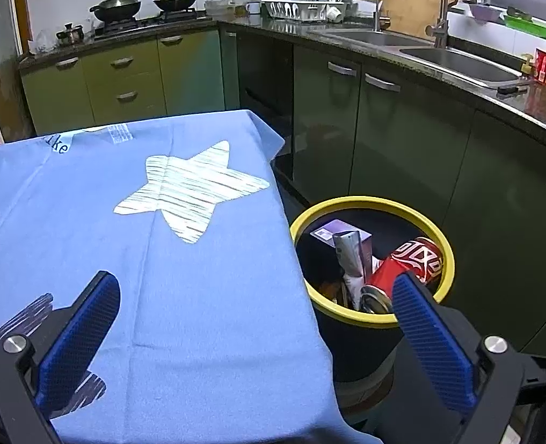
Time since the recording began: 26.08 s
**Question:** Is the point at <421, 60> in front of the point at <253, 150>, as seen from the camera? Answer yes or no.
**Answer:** no

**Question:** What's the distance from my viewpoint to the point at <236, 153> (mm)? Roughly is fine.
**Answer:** 525 mm

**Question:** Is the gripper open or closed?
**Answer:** It is open.

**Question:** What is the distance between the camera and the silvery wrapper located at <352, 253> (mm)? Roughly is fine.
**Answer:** 414 mm

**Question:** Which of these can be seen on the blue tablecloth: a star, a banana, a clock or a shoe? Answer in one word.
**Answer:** Star

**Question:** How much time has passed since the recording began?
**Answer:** 26.08 seconds have passed since the recording began.

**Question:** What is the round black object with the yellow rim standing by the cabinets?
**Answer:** It is a trash bin with some rubbish in it.

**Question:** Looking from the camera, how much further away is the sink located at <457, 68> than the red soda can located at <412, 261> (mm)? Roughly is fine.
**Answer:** 355 mm

